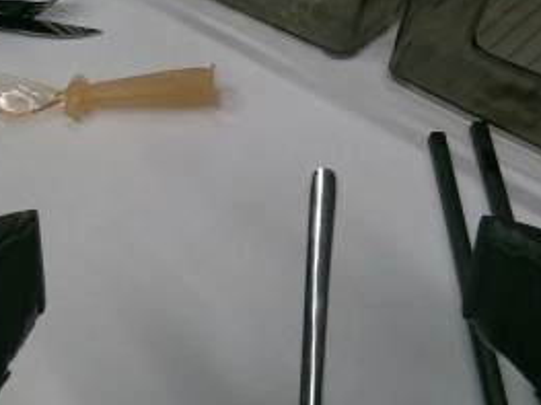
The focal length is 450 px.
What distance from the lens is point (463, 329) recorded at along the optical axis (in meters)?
0.158

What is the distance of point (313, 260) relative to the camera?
0.172 m

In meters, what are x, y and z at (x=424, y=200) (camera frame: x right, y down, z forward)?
(0.061, -0.001, 0.190)

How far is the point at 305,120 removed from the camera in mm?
218

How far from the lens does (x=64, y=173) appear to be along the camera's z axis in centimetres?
19.7

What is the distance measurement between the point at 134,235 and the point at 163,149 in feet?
0.160

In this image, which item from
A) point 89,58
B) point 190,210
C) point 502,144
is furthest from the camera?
point 89,58

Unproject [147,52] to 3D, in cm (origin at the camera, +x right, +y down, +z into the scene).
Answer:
(-7.2, -8.8, 25.4)

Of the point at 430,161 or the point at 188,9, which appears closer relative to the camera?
the point at 430,161

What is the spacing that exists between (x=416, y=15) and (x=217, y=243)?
0.132 metres

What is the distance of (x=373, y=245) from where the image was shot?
0.177 meters

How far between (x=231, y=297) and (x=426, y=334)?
0.217 feet

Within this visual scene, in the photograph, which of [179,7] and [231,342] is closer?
[231,342]

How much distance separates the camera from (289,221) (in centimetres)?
18.3

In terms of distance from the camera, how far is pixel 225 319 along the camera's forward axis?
15.7 centimetres

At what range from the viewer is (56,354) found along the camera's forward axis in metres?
0.147

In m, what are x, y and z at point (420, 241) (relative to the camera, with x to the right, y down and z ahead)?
(0.056, 0.015, 0.178)

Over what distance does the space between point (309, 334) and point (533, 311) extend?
0.085 metres

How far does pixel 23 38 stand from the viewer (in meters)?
0.265

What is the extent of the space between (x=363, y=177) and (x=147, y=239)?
9.4 centimetres

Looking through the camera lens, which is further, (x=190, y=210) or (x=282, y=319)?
(x=190, y=210)

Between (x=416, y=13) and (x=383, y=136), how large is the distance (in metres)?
0.055

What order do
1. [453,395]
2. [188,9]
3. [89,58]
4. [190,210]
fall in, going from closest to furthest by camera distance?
[453,395]
[190,210]
[89,58]
[188,9]
